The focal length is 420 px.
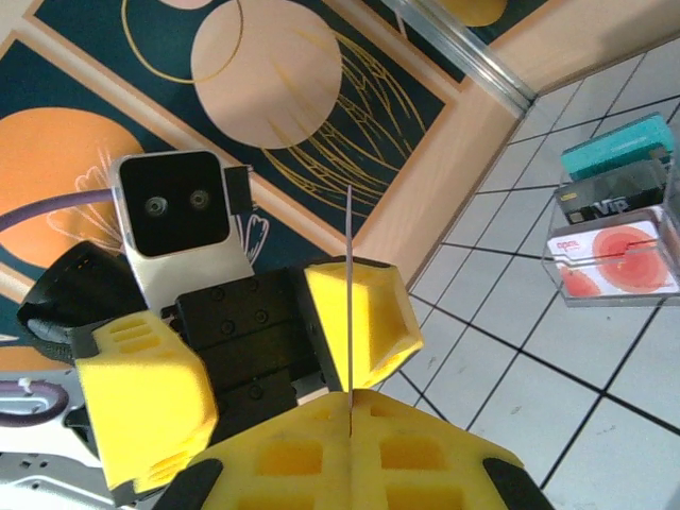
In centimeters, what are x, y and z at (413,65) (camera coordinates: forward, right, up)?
(75.1, 13.3, 34.9)

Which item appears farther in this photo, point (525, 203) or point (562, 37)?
point (562, 37)

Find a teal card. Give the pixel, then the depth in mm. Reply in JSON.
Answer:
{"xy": [616, 149], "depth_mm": 335}

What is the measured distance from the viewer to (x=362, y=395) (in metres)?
0.09

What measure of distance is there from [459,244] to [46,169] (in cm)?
65.9

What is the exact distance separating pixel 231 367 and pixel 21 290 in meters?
0.68

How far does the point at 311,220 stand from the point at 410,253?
19.4cm

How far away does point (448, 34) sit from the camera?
731 millimetres

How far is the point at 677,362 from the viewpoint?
270mm

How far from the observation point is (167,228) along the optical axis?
0.588ft

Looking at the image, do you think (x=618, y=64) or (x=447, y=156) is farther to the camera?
(x=447, y=156)

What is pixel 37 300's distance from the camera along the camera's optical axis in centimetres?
21.4

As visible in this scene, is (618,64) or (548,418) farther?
(618,64)

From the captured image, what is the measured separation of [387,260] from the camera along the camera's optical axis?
777mm

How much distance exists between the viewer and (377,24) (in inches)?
28.83

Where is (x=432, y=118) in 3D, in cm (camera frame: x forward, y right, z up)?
(76.8, 17.1, 25.9)

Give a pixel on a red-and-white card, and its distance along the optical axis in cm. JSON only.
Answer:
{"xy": [616, 260], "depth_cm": 31.2}

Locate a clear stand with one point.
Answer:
[611, 292]

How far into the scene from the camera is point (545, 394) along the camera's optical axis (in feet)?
1.13

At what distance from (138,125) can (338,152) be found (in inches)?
13.08
